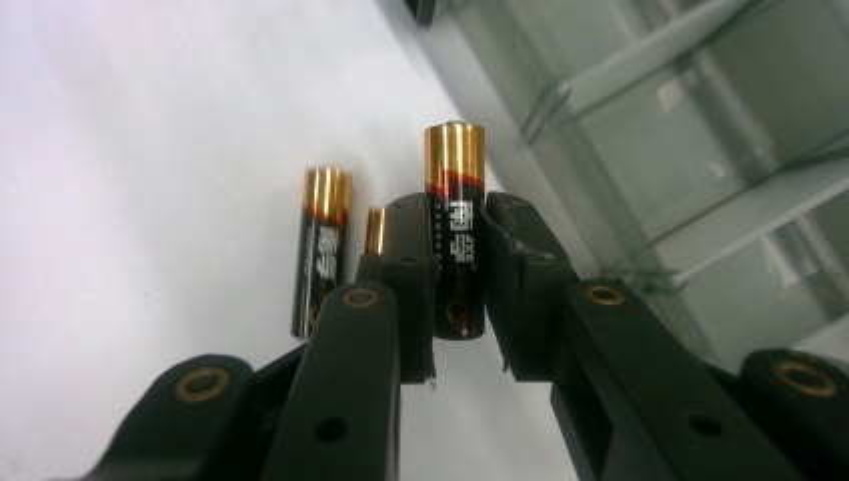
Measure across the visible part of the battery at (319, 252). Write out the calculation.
Actual size ~ 1.3 cm
Edges: (300, 251), (344, 255)
Size in the image = sqrt((344 - 300)**2 + (255 - 251)**2) = 44 px
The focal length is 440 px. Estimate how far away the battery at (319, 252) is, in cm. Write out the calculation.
Depth = focal length * actual size / size in the image = 440 * 1.3 / 44 = 13.0 cm
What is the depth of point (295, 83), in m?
0.140
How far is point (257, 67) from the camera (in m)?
0.140
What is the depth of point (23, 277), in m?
0.140
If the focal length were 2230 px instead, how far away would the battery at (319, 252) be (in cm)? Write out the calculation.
Depth = focal length * actual size / size in the image = 2230 * 1.3 / 44 = 65.9 cm
